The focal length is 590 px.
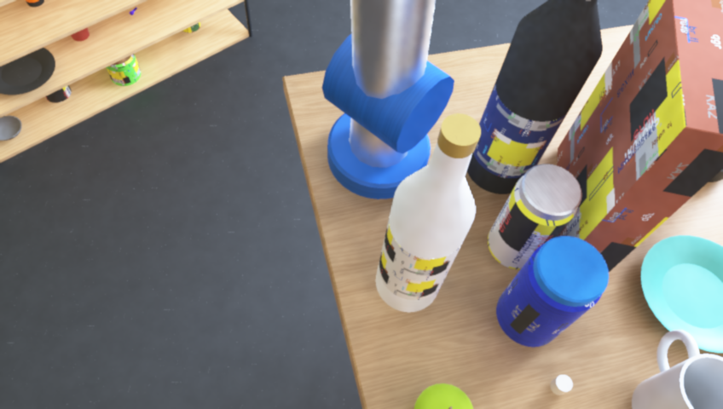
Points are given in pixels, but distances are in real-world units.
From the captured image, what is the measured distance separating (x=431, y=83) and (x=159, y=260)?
3.659 ft

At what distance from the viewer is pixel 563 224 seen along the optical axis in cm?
61.5

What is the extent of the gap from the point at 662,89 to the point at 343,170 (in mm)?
366

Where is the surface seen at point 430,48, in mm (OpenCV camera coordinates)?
(231, -521, 1948)

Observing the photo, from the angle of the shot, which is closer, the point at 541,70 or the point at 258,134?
the point at 541,70

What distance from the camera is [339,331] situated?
4.761 ft

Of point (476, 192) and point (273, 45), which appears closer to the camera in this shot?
point (476, 192)

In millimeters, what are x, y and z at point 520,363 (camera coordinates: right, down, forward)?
(179, 179, 660)

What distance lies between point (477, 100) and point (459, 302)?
0.311 metres

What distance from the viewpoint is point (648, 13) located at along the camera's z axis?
583 millimetres

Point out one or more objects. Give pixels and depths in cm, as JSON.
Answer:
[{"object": "jar", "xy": [534, 214], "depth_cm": 60.9}, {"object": "bottle", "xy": [429, 220], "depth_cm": 50.6}, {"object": "cap", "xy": [561, 384], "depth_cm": 63.2}]

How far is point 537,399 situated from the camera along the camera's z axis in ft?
2.104

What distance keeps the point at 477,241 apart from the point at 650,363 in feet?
0.779

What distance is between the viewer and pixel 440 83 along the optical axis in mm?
620

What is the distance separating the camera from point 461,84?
0.859 m

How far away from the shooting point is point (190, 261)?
151.7 cm

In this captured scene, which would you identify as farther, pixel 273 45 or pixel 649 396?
pixel 273 45

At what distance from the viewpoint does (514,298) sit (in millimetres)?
619
